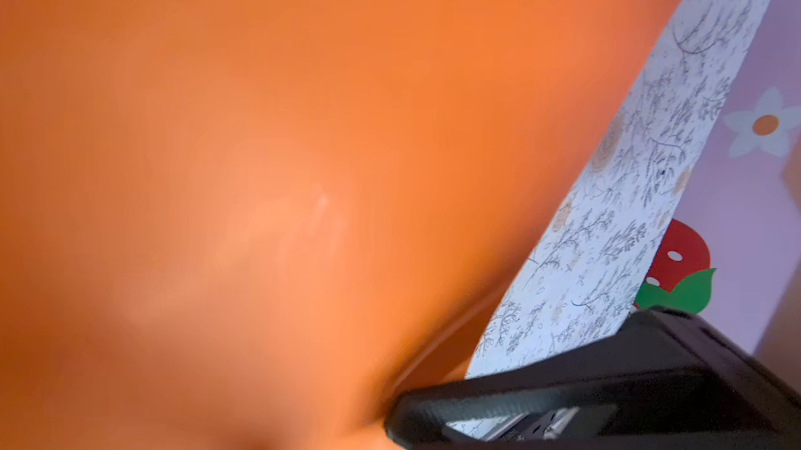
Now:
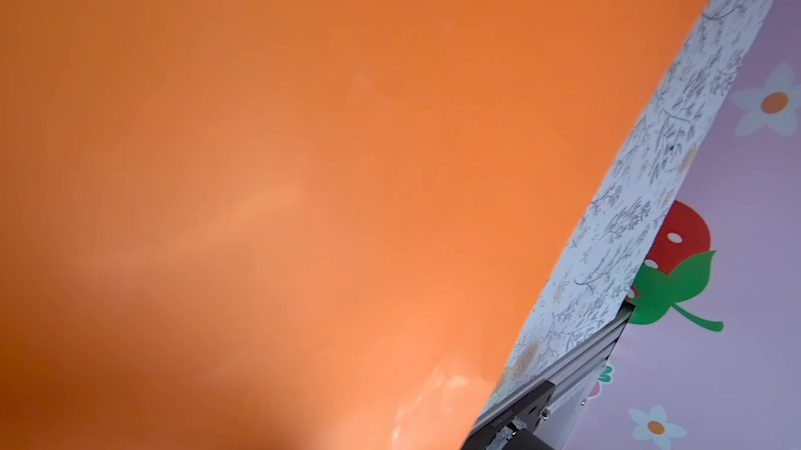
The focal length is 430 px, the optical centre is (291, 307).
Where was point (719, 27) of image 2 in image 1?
[701, 59]
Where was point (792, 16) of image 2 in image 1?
[778, 43]
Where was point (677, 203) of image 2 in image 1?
[675, 222]
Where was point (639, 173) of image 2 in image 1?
[631, 198]
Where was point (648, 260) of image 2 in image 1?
[650, 278]
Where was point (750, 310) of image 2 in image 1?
[753, 327]
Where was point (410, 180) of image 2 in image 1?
[373, 266]
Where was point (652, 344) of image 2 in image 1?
hidden
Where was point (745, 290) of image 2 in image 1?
[747, 307]
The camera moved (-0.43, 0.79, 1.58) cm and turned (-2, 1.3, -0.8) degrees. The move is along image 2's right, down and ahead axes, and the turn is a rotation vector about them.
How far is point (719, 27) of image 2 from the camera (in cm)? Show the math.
In image 1: (701, 59)
Lens distortion: small, but non-square pixels can throw off triangulation
Estimated depth ≈ 32.6 cm
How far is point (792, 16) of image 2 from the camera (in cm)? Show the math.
In image 1: (778, 43)
Lens distortion: small, but non-square pixels can throw off triangulation
Estimated depth ≈ 40.8 cm
